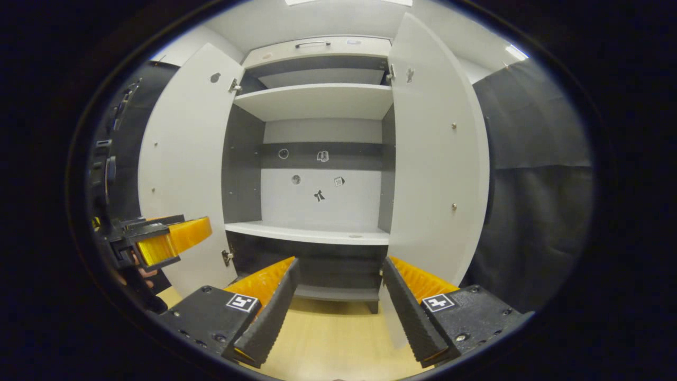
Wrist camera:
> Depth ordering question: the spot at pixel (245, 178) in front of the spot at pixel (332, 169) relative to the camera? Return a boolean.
true
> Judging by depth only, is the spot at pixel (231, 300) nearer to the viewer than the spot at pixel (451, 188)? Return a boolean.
true
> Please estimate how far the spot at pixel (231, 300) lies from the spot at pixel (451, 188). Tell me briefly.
Roughly 0.217m.
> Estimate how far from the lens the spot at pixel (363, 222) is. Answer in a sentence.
It's 0.641m away.
